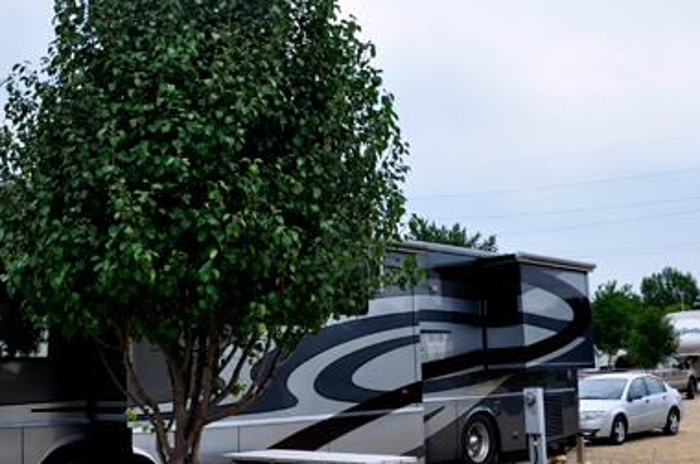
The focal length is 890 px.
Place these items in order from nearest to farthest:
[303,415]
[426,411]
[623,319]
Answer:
[303,415] < [426,411] < [623,319]

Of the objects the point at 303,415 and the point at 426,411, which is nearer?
the point at 303,415

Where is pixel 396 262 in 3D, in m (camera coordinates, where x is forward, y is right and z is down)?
(10.24, 0.54, 0.35)

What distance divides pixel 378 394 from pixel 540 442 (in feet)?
9.24

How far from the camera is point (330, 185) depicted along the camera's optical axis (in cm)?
589

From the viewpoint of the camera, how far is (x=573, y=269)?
13.3 meters

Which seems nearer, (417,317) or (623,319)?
(417,317)

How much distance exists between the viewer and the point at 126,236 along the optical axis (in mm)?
5028

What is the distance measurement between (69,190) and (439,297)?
6887 mm

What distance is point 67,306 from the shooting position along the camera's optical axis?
5346 millimetres

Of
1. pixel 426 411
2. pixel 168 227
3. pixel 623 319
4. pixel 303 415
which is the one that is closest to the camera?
pixel 168 227

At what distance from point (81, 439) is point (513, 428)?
683 centimetres

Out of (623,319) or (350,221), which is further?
(623,319)

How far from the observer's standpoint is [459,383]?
11.7 metres

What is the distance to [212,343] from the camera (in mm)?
5871

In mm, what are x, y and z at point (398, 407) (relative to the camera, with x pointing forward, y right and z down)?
(10060, 553, 1997)

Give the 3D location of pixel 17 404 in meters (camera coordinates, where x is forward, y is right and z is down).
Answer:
(7.51, -2.86, 1.48)

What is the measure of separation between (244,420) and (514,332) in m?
4.90

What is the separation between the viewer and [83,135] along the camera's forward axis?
552cm

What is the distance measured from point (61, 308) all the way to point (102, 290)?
591 mm

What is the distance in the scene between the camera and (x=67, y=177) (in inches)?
219

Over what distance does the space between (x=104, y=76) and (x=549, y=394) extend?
9222 mm

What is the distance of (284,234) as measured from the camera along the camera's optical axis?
17.2ft
